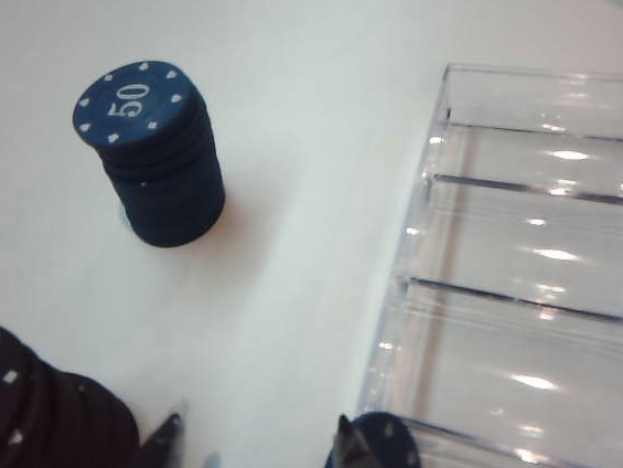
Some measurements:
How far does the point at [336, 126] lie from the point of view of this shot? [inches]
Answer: The depth is 8.2 in.
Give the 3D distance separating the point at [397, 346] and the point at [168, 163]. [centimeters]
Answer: About 9.1 cm.
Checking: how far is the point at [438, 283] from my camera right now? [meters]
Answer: The camera is 0.162 m from the point at [438, 283].
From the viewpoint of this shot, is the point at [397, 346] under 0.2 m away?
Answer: yes
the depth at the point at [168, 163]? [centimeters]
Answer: 15.6 cm, roughly.
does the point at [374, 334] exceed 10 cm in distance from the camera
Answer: yes
